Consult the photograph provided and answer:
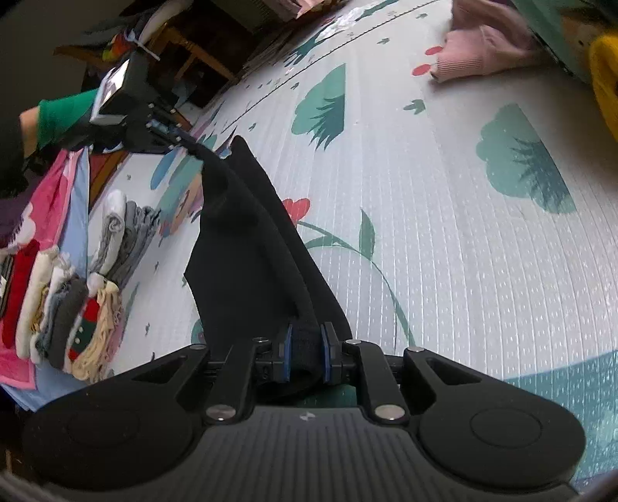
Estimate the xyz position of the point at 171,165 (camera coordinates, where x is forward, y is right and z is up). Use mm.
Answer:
(1022, -555, 387)

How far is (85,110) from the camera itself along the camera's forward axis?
0.234 meters

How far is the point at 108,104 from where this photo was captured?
0.214 meters

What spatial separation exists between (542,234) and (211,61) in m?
1.209

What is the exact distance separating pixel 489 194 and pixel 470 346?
0.096m

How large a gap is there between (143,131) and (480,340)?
402mm

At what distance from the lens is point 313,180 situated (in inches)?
11.16

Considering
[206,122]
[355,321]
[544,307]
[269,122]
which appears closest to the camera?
[544,307]

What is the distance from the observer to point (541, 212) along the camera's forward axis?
0.123m

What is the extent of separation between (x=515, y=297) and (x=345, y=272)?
4.61 inches

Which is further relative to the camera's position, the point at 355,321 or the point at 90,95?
the point at 90,95

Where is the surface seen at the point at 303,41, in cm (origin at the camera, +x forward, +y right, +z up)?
(63.5, -1.4, 61.7)

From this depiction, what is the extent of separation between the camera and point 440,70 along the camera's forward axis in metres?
0.200

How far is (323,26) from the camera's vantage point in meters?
0.600

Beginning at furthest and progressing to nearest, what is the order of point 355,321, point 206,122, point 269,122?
point 206,122 → point 269,122 → point 355,321

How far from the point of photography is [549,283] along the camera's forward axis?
4.24 inches

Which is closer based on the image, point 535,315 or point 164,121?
point 535,315

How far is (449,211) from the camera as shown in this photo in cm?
16.8

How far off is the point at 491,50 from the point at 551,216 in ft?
0.541

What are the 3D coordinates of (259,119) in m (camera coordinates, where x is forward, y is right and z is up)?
(0.503, -0.095, 0.275)

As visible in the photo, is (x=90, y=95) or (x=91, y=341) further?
(x=91, y=341)

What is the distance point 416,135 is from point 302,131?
7.21 inches

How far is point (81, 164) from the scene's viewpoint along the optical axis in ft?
2.606
